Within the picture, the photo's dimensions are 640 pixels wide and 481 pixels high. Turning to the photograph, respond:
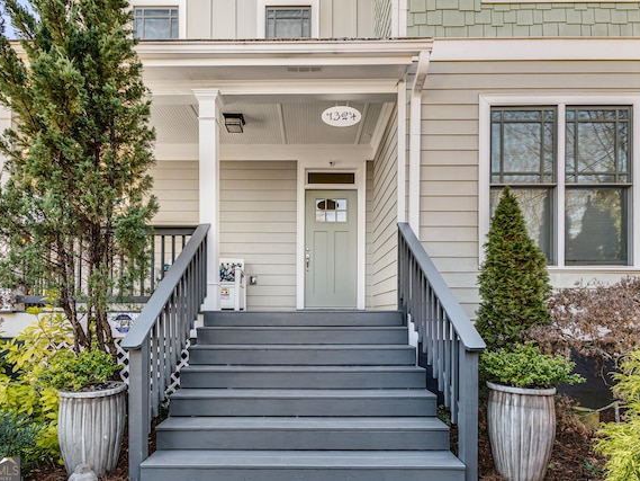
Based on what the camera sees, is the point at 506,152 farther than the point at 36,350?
Yes

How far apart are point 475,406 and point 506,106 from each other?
296 cm

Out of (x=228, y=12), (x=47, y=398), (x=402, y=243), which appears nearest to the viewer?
(x=47, y=398)

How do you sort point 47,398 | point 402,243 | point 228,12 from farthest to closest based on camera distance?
point 228,12, point 402,243, point 47,398

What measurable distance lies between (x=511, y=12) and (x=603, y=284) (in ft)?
8.97

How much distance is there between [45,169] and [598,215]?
15.8ft

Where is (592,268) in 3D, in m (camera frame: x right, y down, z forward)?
(2.56, 0.26, 4.38)

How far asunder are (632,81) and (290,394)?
170 inches

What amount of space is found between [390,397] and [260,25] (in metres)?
4.97

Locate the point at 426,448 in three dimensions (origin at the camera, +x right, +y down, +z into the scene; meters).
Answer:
(0.71, 1.39, 3.08)

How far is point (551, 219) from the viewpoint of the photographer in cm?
447

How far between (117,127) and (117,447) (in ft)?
7.50

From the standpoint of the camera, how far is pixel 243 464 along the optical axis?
2848 mm

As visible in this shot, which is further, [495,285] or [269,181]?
[269,181]

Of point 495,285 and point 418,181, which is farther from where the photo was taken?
point 418,181

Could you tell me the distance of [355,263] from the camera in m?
6.50

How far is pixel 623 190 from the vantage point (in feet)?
14.7

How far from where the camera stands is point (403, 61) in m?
4.13

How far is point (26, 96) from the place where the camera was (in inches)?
128

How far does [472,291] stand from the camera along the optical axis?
4414mm

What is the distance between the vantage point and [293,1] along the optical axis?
609 centimetres

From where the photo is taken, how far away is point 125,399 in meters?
3.21

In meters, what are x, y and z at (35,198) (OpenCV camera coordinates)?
(-2.04, -0.30, 3.24)
